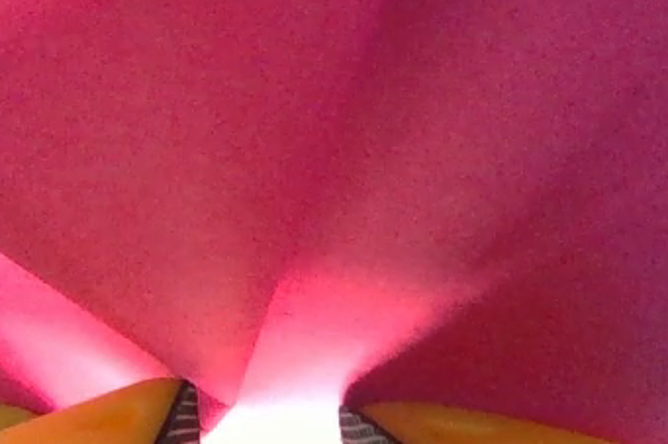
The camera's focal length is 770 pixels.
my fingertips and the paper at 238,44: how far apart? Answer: 50 millimetres.
